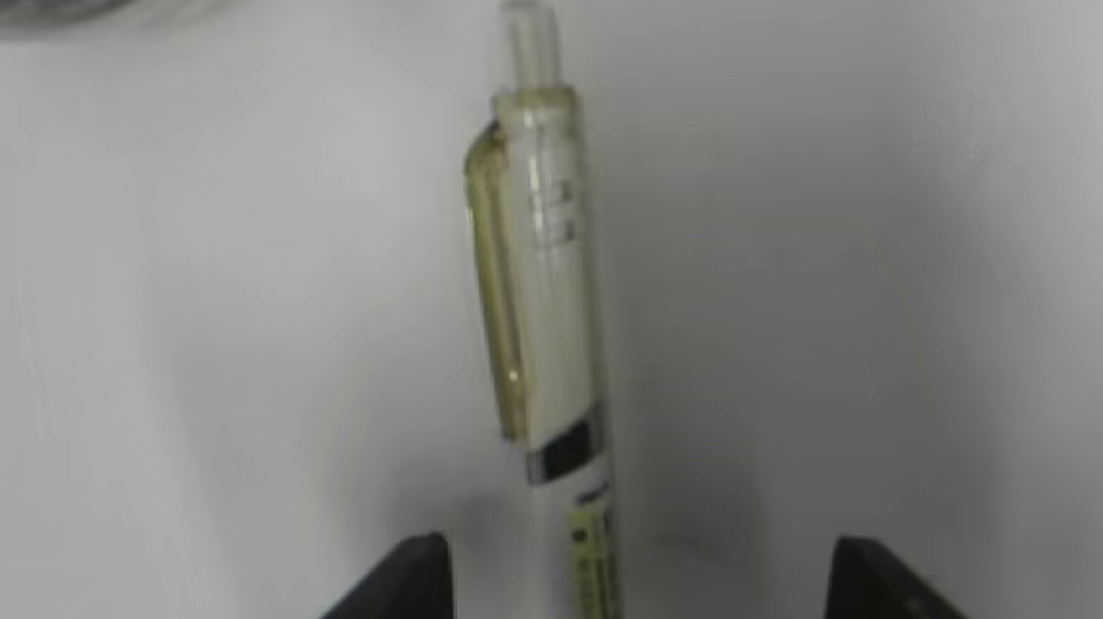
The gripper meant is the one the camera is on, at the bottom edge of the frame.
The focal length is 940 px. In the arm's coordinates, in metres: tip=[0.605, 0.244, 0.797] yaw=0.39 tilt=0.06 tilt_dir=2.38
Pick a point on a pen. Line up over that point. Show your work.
Pen: pixel (560, 427)
Spot straight below the gripper: (635, 528)
Offset right in the image: about -0.010 m
Offset up in the image: about 0.018 m
Image right, in the arm's axes = (cos(yaw), sin(yaw)) = (cos(0.39), sin(0.39)) = (0.925, 0.380)
Image up, in the arm's axes = (-sin(yaw), cos(yaw)) = (-0.380, 0.925)
Move = offset right * image right + offset up * image up = -0.010 * (0.925, 0.380) + 0.018 * (-0.380, 0.925) = (-0.016, 0.013) m
Goal = tip + move = (0.605, 0.244) + (-0.016, 0.013) = (0.589, 0.257) m
Length of the move = sqrt((-0.016)^2 + 0.013^2) = 0.021 m
Lined up already (within 0.02 m)? 0.021 >= 0.02, so no
